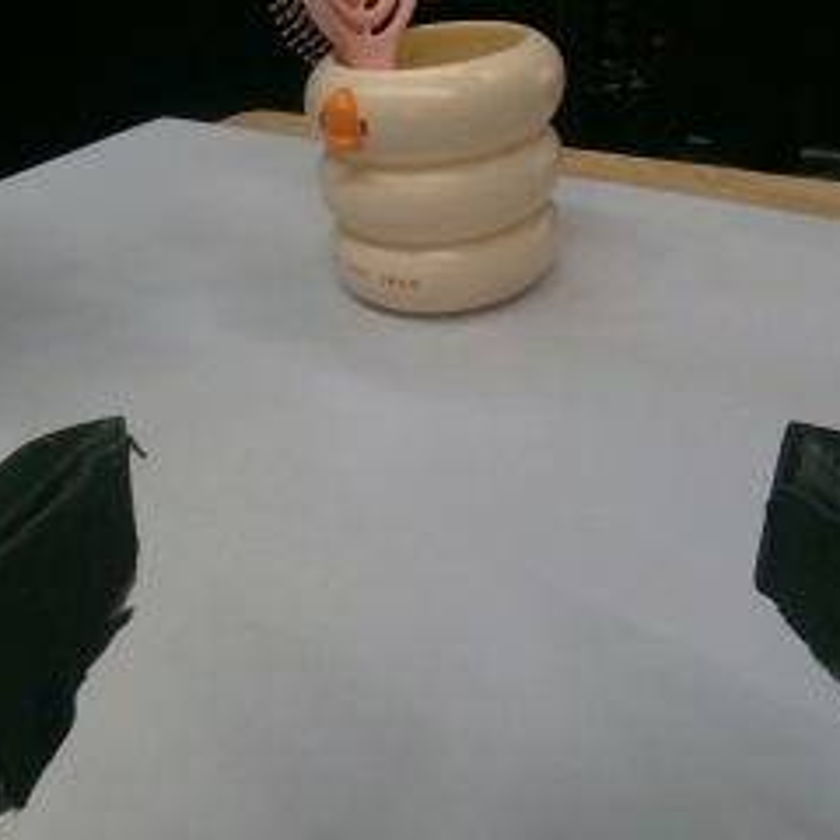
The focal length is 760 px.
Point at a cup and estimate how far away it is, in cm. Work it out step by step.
Pixel: (442, 166)
Endpoints: (320, 168), (558, 168)
Span in pixels = 558 − 320 = 238 px
True span ≈ 9.5 cm
Distance from the camera = focal length × true span ÷ span in pixels = 760 × 9.5 ÷ 238 = 30.3 cm
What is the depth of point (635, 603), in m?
0.197
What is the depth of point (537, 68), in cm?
28.1
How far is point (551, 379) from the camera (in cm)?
27.9
